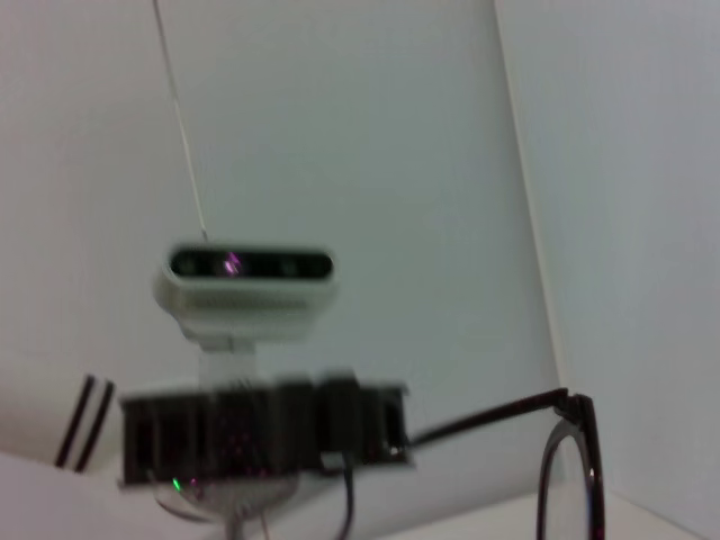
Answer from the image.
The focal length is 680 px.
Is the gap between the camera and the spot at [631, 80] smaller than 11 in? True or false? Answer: false
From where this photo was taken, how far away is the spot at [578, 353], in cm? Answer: 80.1 cm
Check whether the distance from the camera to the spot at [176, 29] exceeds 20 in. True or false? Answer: true
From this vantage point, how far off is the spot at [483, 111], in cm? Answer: 83.9 cm
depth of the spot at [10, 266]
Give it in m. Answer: 0.722 m
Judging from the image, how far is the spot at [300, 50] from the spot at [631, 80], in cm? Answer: 36.0 cm
